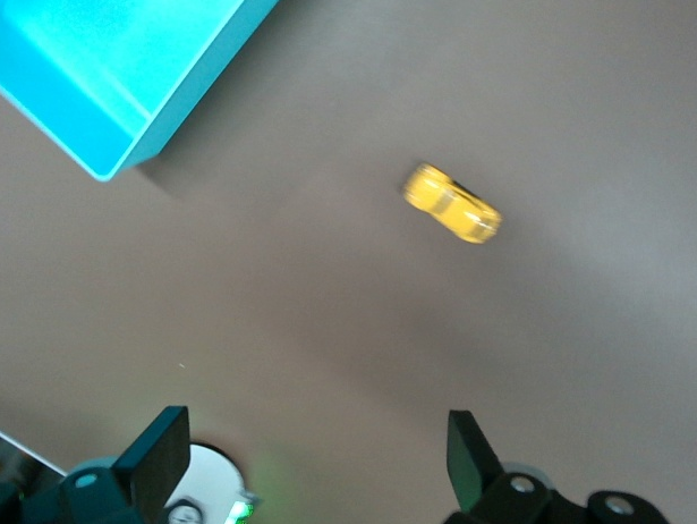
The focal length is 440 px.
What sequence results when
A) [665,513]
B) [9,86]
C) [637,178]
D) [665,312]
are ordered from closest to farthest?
1. [9,86]
2. [637,178]
3. [665,312]
4. [665,513]

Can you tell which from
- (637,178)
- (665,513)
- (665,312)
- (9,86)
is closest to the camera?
(9,86)

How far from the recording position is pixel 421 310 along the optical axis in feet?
1.840

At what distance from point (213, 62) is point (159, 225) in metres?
0.223

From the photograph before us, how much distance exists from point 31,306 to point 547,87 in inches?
28.90

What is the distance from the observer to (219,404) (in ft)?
2.148

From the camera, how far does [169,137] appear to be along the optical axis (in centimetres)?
51.3

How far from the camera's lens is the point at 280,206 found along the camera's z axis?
1.755 feet

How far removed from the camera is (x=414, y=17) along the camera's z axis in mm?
448

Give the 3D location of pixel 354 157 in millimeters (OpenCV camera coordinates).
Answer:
(6, -120, 504)

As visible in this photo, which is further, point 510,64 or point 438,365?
point 438,365

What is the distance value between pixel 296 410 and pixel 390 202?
0.337m

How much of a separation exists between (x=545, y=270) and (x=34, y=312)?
2.320ft

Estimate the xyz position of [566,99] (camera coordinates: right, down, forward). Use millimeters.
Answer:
(227, -169, 457)

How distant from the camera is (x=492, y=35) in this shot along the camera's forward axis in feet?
1.461

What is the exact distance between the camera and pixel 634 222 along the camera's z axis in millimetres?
493

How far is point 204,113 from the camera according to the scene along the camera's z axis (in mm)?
506

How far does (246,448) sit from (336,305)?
296 millimetres

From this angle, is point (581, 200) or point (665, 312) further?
point (665, 312)

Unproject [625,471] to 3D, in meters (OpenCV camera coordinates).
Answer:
(0.391, 0.296, 0.613)

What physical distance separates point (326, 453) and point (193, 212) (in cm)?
40.5

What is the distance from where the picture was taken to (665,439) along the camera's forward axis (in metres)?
0.588
